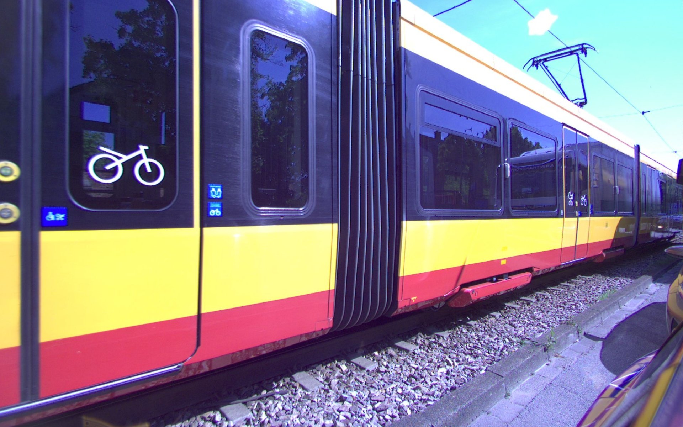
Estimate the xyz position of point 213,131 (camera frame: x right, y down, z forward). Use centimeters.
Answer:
(-81, -49, 233)

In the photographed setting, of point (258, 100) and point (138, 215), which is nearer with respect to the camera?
point (138, 215)

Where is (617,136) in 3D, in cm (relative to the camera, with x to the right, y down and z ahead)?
(668, -167, 842)

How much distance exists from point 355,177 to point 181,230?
1455 millimetres

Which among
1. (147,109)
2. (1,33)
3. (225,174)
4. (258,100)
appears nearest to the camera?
(1,33)

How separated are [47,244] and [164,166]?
24.9 inches

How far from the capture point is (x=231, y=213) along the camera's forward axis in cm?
239

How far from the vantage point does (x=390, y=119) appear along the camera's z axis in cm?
326

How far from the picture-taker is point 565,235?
610 centimetres

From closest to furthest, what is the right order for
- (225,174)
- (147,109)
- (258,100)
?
(147,109), (225,174), (258,100)

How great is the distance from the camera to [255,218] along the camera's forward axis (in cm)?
239

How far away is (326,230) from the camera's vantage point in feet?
8.95

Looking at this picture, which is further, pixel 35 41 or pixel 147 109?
pixel 147 109

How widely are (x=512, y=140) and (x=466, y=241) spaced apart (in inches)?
149

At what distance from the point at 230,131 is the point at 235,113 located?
0.40ft

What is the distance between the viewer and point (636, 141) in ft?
32.8

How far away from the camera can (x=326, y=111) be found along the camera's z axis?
273 centimetres

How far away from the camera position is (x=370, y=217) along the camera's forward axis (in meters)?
3.02

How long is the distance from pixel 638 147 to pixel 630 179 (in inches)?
48.7

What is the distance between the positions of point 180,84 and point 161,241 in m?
0.87

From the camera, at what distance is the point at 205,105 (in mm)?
2286

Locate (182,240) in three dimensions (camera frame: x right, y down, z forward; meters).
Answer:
(-0.89, 0.17, 2.04)

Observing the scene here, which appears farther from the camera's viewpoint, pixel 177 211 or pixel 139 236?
pixel 177 211
